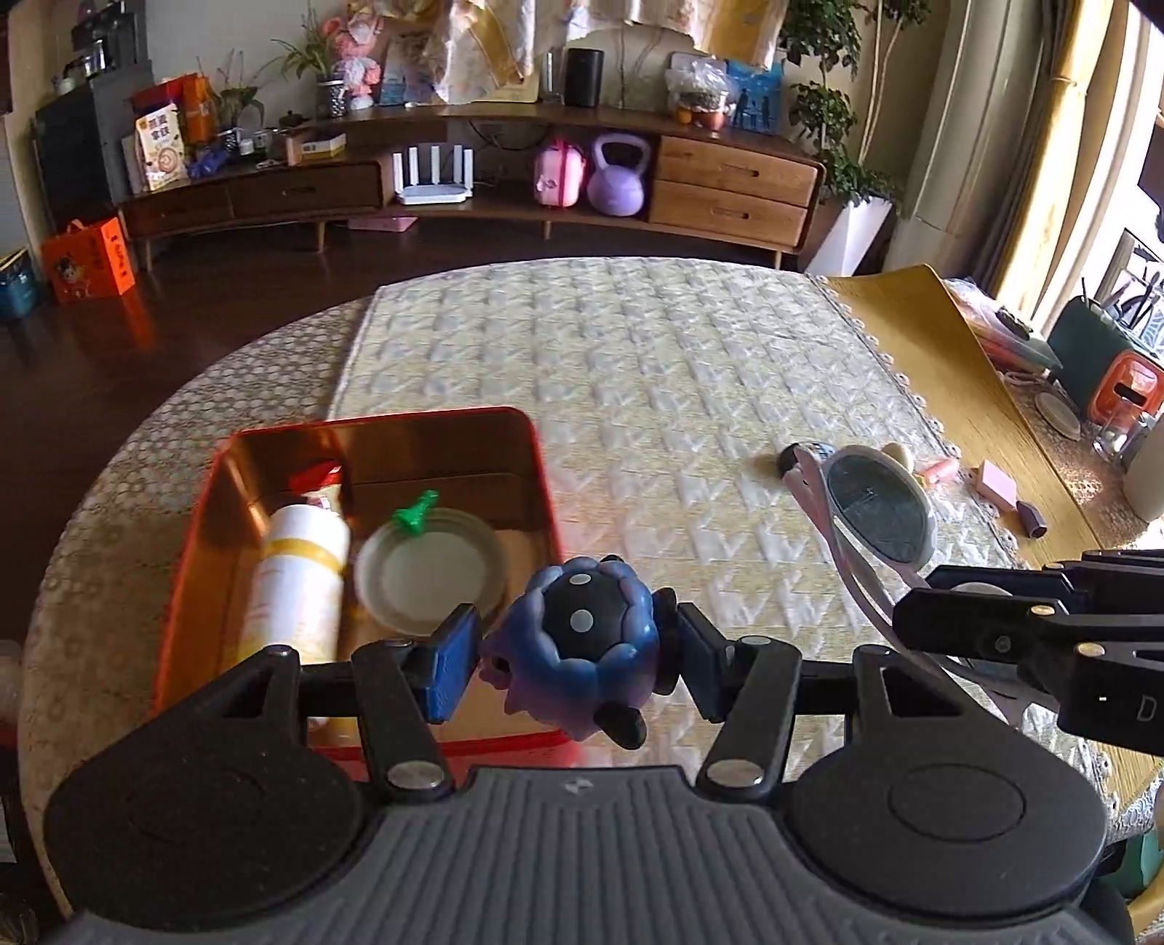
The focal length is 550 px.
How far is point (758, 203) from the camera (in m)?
1.441
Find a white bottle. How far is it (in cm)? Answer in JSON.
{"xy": [299, 575], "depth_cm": 22.5}
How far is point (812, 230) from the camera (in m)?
1.508
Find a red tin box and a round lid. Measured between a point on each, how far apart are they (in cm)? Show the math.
Red tin box: at (197, 524), depth ≈ 22.4 cm
Round lid: at (433, 571), depth ≈ 26.0 cm
Gap across the image ≈ 12.1 cm
Depth gap = 26.0 - 22.4 = 3.6 cm
Straight-line distance = √(gap across the image² + depth gap²) = √(12.1² + 3.6²) = 12.6 cm
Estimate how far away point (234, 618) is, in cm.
25.0
